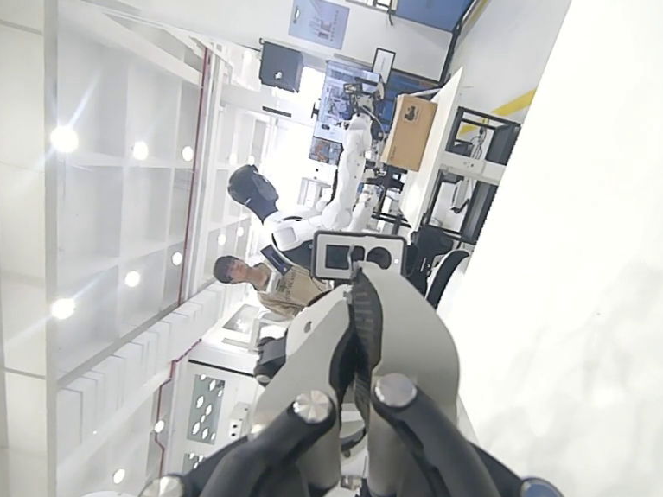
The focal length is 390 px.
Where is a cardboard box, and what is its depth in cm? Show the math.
Pixel: (415, 114)
Opposite edges: (398, 166), (418, 98)
Size in pixels = sqrt((418 - 398)**2 + (166 - 98)**2) = 71 px
Real size ~ 29.9 cm
Distance = focal length * real size / size in pixels = 390 * 29.9 / 71 = 164.2 cm
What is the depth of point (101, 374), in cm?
426.0
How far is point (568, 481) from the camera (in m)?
0.30
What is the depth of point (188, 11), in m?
3.49
